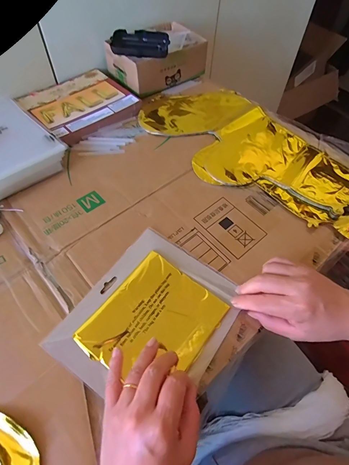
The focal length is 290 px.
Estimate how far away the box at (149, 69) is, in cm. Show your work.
Endpoints: (108, 72), (207, 41)
Physical size ≈ 22.3 cm
Apparent size = √((207 − 108)² + (72 − 41)²) = 104 px
Distance from the camera = focal length × physical size ÷ apparent size = 290 × 22.3 ÷ 104 = 62.2 cm
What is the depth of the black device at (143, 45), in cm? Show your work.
Endpoints: (110, 41), (169, 44)
Physical size ≈ 11.5 cm
Apparent size = √((169 − 110)² + (44 − 41)²) = 59 px
Distance from the camera = focal length × physical size ÷ apparent size = 290 × 11.5 ÷ 59 = 56.5 cm
